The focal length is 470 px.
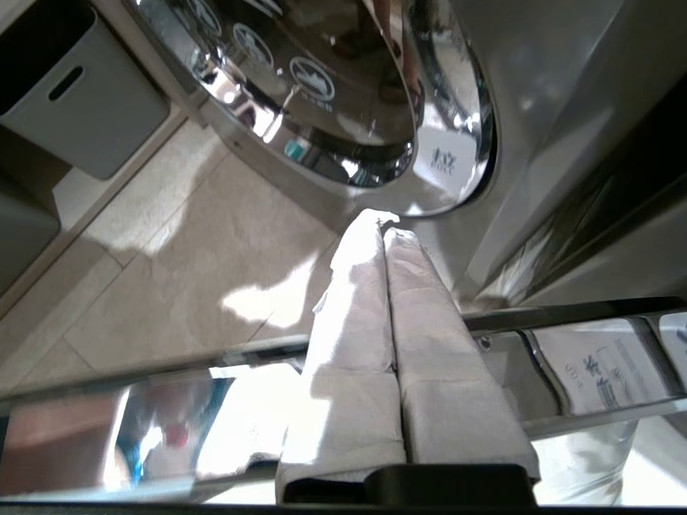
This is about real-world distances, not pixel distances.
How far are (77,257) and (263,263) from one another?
1.861ft

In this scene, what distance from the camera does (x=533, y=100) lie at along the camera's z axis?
35.7 cm

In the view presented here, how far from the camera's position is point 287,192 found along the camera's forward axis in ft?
3.981

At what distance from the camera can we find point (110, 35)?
1.139 metres

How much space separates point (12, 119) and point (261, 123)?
0.649 m

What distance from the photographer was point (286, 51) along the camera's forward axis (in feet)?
1.944

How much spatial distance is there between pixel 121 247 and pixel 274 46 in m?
0.921

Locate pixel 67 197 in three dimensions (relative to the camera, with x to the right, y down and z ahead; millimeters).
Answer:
(-803, -173, 1353)

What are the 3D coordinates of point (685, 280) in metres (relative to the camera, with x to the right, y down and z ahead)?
(0.286, 0.019, 0.395)

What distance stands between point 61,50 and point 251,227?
637 millimetres

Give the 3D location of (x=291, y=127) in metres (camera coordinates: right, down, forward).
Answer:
(-0.086, -0.212, 0.772)

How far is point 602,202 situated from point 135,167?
1296 millimetres

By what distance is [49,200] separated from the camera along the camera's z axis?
135.3 cm

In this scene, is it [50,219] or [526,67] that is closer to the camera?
[526,67]

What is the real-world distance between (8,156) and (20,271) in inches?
15.24

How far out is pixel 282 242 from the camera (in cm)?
121.0

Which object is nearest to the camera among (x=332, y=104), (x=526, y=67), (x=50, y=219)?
(x=526, y=67)

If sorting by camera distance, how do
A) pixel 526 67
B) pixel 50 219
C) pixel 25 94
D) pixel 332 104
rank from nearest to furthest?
pixel 526 67, pixel 332 104, pixel 25 94, pixel 50 219

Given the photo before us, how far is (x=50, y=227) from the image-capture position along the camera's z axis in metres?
1.303

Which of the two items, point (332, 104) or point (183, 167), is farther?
point (183, 167)

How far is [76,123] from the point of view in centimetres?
119.9

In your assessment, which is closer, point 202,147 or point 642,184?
point 642,184

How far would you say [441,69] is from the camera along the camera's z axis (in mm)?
401
